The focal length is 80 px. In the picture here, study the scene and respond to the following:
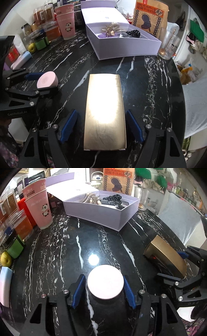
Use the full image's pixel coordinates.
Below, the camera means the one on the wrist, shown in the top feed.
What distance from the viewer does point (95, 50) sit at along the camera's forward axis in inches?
8.32

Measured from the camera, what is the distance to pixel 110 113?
96 mm

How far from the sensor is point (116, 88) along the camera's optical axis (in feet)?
0.372

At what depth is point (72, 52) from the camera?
22.5cm

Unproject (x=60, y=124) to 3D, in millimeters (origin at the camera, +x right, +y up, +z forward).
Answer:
(-48, -41, 75)

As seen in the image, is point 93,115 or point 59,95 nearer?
point 93,115

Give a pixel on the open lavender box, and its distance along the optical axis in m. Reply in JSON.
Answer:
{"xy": [124, 47], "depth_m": 0.180}

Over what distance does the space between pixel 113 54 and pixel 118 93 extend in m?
0.124

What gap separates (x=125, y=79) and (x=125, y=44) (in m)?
0.093

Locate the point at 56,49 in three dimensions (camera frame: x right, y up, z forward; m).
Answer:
(-0.180, 0.151, 0.248)

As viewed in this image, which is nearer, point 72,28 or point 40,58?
point 40,58

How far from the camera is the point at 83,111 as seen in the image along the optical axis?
0.123 meters

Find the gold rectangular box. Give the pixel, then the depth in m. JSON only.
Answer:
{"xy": [104, 111], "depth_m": 0.097}

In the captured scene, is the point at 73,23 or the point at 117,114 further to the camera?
the point at 73,23

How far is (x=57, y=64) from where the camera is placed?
194 millimetres

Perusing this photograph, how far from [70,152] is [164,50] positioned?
37.0cm

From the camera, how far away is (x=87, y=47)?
236mm

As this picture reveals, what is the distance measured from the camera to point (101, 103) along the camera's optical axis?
102 mm

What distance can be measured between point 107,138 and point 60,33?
0.475m
